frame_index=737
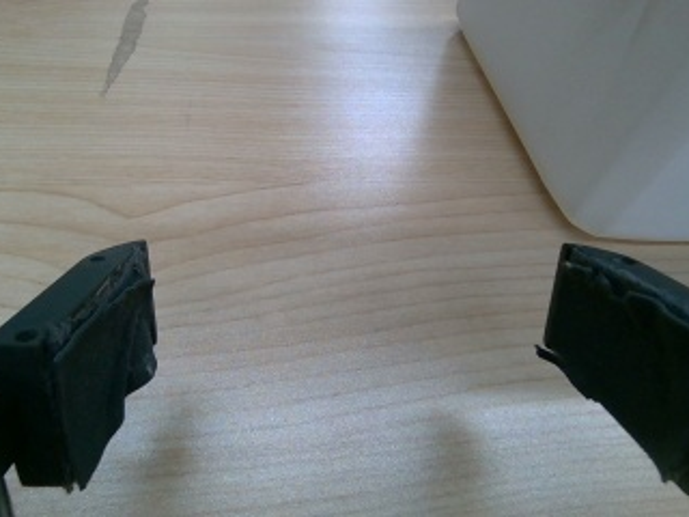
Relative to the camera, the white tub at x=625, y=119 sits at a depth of 5.3 inches.
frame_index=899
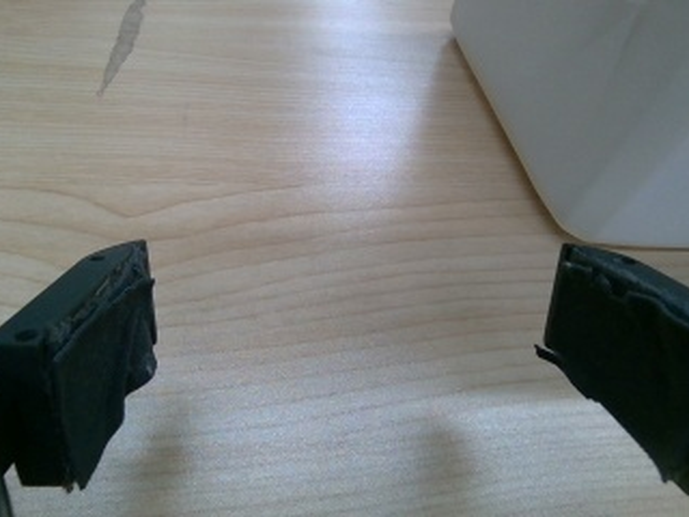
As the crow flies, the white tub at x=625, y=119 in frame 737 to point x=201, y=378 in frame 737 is 5.2 inches.
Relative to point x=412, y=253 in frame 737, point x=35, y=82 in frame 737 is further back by 1.1 inches.
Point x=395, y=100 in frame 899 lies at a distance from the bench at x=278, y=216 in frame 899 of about 3.5 inches.
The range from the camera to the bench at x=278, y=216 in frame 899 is 6.0 inches.
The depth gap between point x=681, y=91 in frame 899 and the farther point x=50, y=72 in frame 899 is 2.5 inches.
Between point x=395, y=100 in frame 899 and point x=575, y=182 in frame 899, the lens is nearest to point x=575, y=182 in frame 899.
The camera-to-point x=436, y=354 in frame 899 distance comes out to 5.1 inches.
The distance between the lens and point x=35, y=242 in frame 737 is 5.2 inches.
